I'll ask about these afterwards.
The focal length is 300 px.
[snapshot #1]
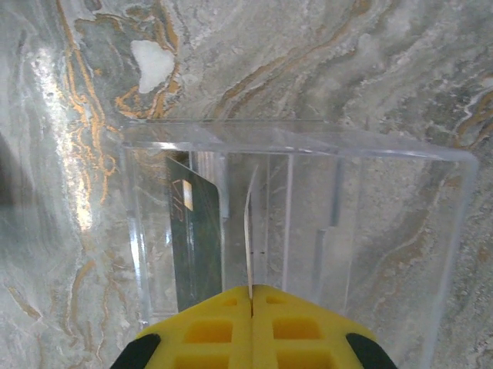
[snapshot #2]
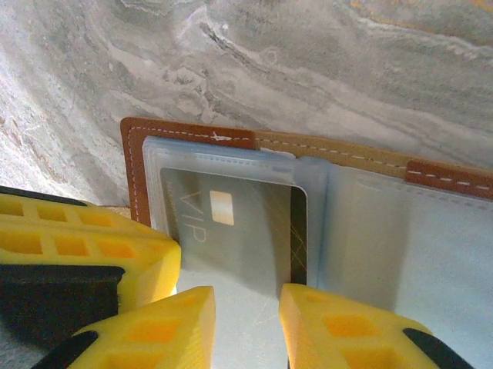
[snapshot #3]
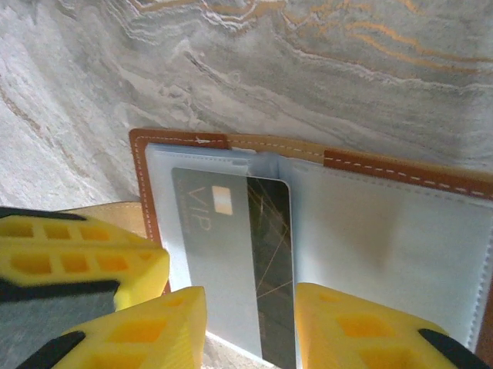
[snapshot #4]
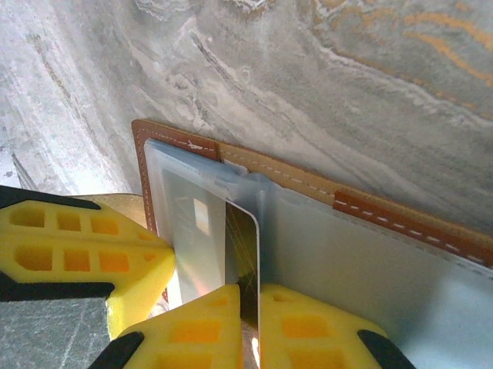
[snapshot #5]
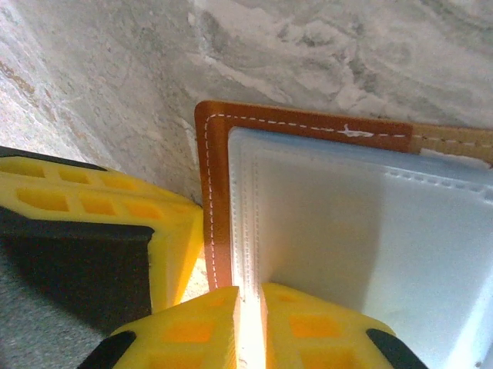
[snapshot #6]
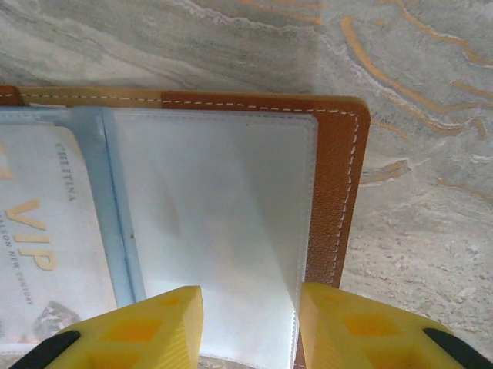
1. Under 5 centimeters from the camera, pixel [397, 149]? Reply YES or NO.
NO
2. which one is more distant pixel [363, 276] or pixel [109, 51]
pixel [363, 276]
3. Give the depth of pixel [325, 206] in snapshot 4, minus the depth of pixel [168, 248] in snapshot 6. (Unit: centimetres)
-3.4 centimeters
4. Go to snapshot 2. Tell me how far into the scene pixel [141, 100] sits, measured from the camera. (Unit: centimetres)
roughly 11.2 centimeters
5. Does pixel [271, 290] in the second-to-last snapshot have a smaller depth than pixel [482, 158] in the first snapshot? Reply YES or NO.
YES
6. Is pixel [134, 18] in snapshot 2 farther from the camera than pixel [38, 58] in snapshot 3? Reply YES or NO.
NO
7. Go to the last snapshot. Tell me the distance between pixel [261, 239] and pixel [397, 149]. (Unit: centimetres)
roughly 5.5 centimeters
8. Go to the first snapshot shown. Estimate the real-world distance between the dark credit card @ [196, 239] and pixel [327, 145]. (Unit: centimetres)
roughly 7.8 centimeters
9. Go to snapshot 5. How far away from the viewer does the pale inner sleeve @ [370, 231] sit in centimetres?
roughly 7.1 centimeters
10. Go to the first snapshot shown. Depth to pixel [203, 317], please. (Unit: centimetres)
roughly 7.1 centimeters
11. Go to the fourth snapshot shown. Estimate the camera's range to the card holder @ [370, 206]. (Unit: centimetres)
roughly 6.5 centimeters
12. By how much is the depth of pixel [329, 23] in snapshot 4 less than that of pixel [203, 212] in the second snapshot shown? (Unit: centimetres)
4.0 centimeters
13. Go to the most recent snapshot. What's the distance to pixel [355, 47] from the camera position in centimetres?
roughly 8.7 centimeters
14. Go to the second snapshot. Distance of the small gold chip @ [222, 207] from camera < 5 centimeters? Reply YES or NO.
NO
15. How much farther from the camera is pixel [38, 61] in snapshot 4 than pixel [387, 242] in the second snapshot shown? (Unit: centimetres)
14.4 centimeters
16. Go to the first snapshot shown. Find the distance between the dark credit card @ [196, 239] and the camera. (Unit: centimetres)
roughly 15.2 centimeters
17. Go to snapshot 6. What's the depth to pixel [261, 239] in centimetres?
roughly 10.4 centimeters
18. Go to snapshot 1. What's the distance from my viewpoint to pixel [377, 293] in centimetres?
roughly 16.4 centimeters
